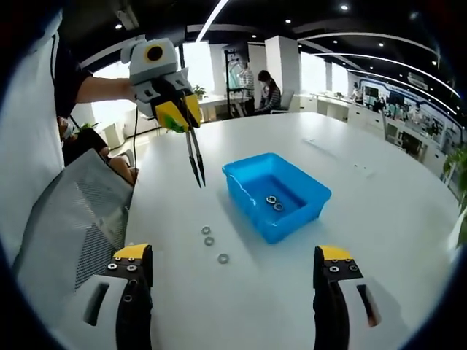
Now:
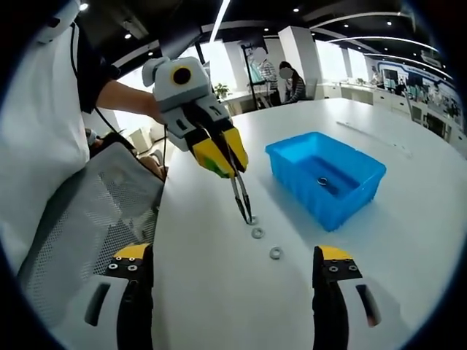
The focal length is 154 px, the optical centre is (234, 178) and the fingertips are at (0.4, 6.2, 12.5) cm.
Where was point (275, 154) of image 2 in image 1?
[230, 174]
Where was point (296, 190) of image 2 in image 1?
[246, 206]
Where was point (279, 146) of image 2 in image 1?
[236, 165]
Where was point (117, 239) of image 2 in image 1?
[93, 243]
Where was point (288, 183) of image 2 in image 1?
[240, 199]
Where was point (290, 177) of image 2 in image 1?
[242, 194]
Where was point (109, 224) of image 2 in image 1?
[87, 229]
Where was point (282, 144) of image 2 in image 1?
[238, 164]
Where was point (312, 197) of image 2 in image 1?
[257, 214]
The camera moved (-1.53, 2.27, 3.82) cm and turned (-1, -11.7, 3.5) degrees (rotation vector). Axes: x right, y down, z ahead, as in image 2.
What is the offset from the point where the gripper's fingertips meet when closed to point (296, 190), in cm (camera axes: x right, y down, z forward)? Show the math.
In image 1: (246, 206)
Lens distortion: too large to triangulate
Depth by eye ~ 20.2 cm
Right of the camera ~ 8.6 cm
Down from the camera ~ 1.7 cm
Offset = (right, down, depth) - fingertips = (8.6, 1.7, 20.2) - (0.4, 6.2, 12.5) = (8.2, -4.5, 7.7) cm
Would the fingertips close on that exact spot? no
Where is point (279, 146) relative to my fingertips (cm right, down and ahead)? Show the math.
In image 1: (236, 165)
Lens distortion: too large to triangulate
Depth by eye ~ 25.4 cm
Right of the camera ~ 7.8 cm
Down from the camera ~ -5.6 cm
Offset = (right, down, depth) - fingertips = (7.8, -5.6, 25.4) - (0.4, 6.2, 12.5) = (7.4, -11.8, 12.9) cm
Would the fingertips close on that exact spot? no
